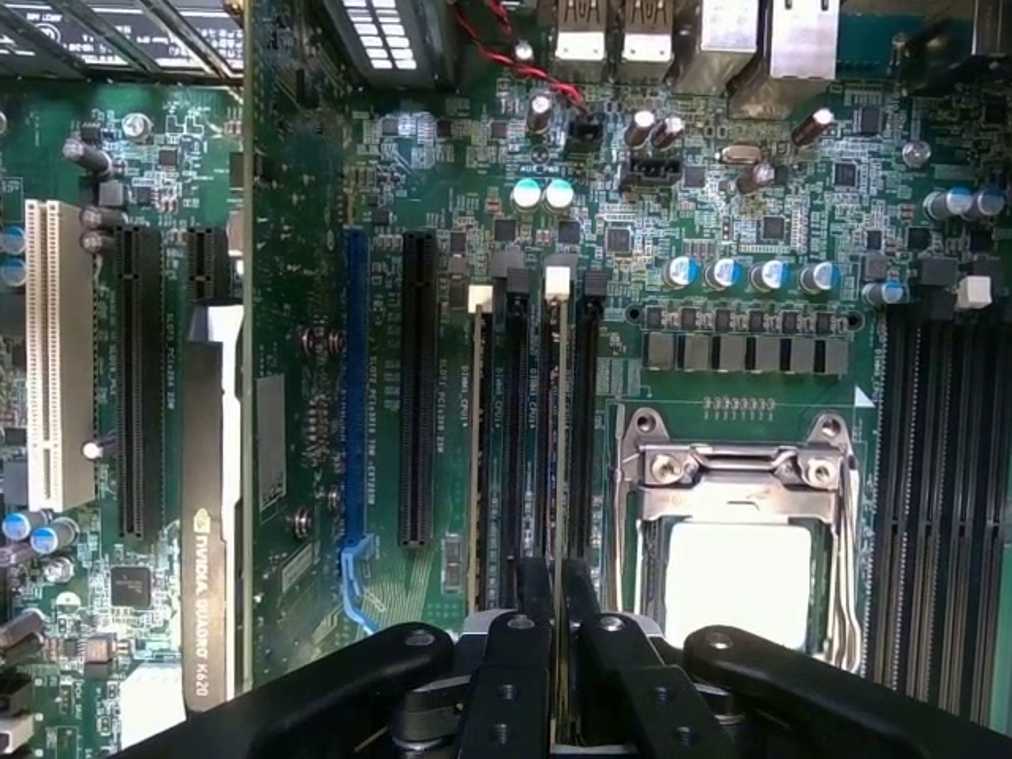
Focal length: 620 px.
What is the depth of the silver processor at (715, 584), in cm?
18.8
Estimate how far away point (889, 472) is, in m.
0.187
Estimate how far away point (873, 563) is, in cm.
18.9
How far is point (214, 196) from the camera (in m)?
0.182
